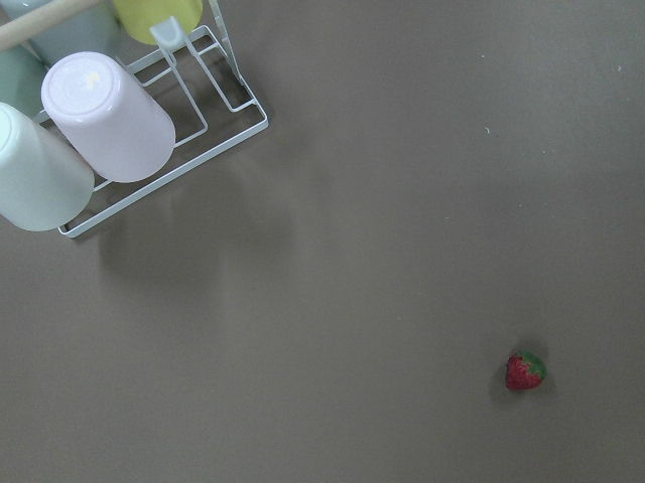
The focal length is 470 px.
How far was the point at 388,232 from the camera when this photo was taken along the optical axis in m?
0.456

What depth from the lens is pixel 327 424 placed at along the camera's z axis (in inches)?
16.36

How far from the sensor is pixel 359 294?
442 mm

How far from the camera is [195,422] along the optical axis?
16.36 inches

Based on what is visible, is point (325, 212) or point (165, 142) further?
point (325, 212)

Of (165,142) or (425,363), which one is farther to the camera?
(425,363)

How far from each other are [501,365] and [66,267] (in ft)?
1.372

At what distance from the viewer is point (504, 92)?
1.611ft

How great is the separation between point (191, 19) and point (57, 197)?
0.192m

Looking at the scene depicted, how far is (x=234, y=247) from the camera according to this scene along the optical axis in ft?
1.484

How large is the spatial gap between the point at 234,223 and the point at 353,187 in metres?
0.123

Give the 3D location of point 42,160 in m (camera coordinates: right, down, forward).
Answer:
(-0.194, -0.058, 0.324)

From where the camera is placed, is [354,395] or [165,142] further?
[354,395]

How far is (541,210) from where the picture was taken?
461 millimetres

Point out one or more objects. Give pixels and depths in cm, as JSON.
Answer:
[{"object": "cup rack", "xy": [189, 164], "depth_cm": 46.5}]

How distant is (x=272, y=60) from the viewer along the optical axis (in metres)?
0.499

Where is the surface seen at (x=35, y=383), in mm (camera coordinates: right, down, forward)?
(-260, 127, 423)

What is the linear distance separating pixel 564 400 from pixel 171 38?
0.440m
